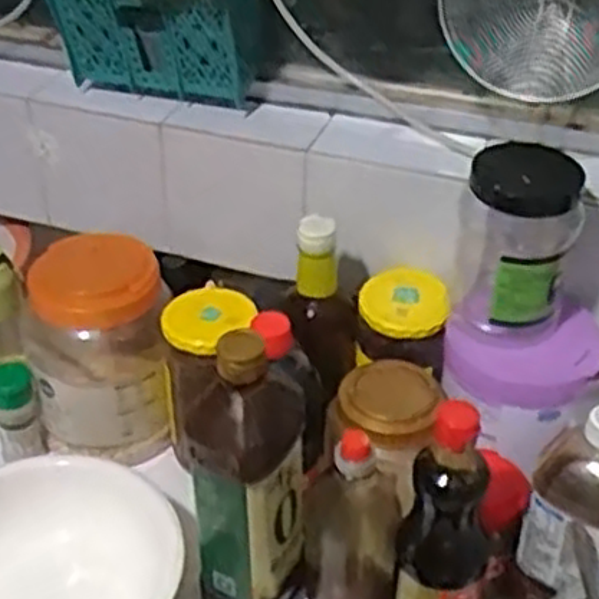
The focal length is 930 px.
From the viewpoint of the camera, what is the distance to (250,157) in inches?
34.18

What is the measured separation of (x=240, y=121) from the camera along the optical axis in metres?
0.890

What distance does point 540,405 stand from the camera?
0.760 metres

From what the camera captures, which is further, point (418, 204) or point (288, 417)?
point (418, 204)

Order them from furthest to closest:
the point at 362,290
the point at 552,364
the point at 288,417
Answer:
the point at 362,290 → the point at 552,364 → the point at 288,417

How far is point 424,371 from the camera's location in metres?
0.810

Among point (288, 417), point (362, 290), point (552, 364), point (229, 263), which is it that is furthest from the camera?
point (229, 263)

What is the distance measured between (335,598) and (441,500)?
164mm

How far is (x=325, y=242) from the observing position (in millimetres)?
798

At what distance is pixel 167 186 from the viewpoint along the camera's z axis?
93.0cm

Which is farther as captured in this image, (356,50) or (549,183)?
(356,50)

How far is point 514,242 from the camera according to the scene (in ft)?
2.450

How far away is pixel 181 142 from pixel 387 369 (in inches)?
11.92

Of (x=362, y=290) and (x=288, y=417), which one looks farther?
(x=362, y=290)

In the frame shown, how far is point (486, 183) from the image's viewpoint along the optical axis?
2.310 ft

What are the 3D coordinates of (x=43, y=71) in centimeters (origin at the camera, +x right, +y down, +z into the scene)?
(-26.9, -24.0, 96.9)

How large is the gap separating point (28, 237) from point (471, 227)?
20.47 inches

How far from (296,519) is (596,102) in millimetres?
433

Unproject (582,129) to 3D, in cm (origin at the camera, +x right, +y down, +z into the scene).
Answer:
(25.0, -15.0, 81.9)

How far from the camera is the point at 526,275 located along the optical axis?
0.724 m

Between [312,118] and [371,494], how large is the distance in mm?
345

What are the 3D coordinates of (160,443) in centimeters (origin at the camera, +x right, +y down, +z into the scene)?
(-13.5, 13.9, 90.9)

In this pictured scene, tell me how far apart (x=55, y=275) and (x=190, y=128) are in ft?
0.629
